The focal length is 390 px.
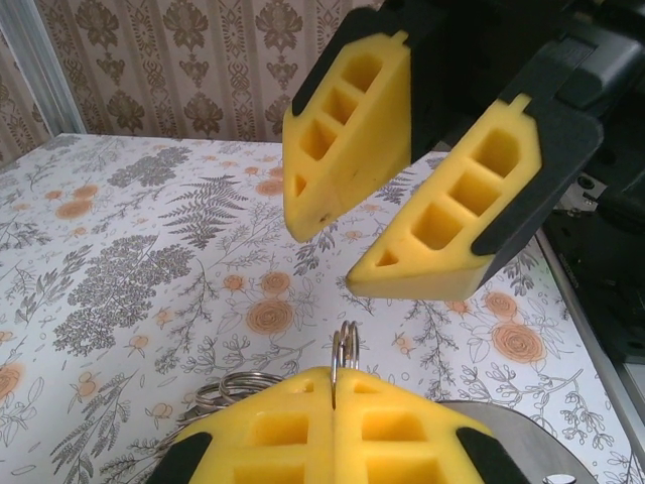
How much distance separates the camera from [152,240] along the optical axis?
419 millimetres

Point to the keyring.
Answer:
[343,348]

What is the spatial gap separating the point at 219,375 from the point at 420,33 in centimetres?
26.1

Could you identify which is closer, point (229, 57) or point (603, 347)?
point (603, 347)

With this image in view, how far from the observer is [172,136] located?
695mm

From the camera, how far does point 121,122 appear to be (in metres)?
0.69

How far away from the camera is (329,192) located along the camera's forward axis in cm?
12.3

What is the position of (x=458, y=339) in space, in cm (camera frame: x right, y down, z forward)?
(10.6, 7.7, 31.4)

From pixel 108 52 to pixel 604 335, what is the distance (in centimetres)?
74.7

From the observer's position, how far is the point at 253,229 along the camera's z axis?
0.43m

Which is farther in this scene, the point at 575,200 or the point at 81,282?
the point at 575,200

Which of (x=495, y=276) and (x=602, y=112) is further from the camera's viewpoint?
(x=495, y=276)

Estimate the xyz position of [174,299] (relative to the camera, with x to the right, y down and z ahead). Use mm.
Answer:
(-135, 51, 351)

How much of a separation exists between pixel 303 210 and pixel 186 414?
21.4cm

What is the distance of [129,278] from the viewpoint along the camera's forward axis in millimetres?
373

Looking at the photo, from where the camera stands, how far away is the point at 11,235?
1.409 feet

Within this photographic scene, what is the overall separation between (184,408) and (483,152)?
0.26 meters

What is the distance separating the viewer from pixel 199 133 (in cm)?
68.3
